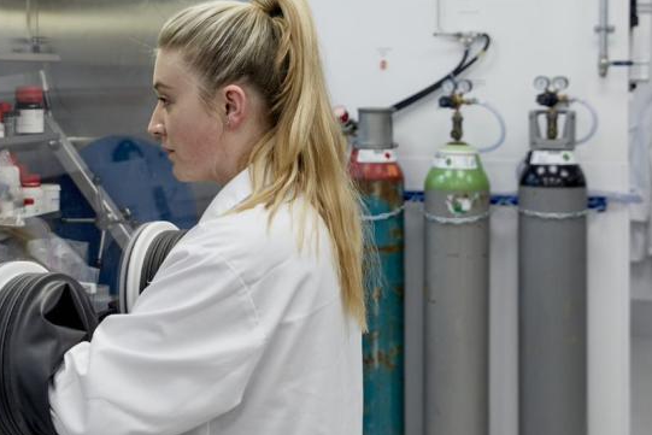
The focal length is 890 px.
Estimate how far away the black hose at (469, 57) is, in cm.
310.0
